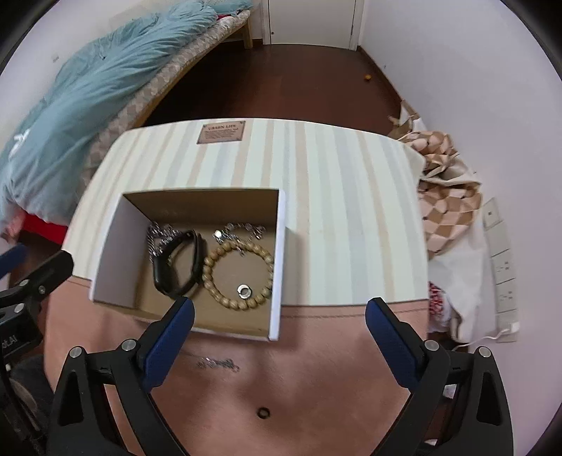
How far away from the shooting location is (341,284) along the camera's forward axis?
217mm

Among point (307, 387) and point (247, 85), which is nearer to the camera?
point (307, 387)

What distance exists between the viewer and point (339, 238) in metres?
0.236

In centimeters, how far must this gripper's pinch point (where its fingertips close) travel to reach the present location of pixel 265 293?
8.1

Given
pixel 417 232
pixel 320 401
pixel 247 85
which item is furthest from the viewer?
pixel 247 85

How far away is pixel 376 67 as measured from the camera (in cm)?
118.6

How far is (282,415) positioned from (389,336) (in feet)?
0.544

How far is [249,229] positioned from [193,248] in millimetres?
68

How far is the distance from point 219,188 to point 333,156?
0.177 metres

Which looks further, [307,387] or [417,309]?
[417,309]

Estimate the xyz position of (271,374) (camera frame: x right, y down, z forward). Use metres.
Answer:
(-0.008, 0.134, 0.183)

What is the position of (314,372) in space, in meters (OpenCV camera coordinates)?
(0.035, 0.132, 0.183)

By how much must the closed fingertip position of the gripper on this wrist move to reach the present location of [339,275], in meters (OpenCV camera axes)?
(0.061, 0.003, 0.091)

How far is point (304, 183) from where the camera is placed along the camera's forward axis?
0.869 ft

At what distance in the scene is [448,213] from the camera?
497 millimetres

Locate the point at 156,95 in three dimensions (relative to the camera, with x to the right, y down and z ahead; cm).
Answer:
(-38.4, -44.8, 48.7)

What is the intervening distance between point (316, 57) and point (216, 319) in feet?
6.551

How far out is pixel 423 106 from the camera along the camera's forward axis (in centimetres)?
76.4

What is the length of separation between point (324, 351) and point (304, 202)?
6.63 inches

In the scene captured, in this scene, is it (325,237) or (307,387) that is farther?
(325,237)

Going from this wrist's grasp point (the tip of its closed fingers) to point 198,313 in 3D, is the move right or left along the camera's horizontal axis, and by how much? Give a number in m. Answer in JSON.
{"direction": "left", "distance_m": 0.086}

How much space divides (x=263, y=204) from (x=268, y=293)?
0.281 ft

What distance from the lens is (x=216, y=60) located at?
1368 millimetres

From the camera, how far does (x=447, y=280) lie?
0.452 m

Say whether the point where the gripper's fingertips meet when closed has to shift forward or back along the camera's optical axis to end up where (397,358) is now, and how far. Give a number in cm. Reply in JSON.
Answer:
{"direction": "back", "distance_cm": 5.9}

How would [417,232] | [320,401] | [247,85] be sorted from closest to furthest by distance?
[320,401] < [417,232] < [247,85]

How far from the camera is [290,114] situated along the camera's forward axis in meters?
0.984
